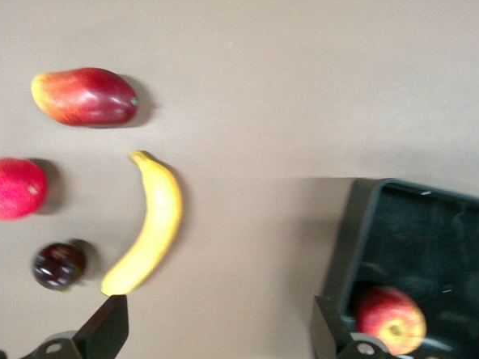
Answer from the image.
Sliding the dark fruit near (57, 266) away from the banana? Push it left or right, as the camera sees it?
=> left
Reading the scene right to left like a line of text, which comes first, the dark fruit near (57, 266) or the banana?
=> the banana
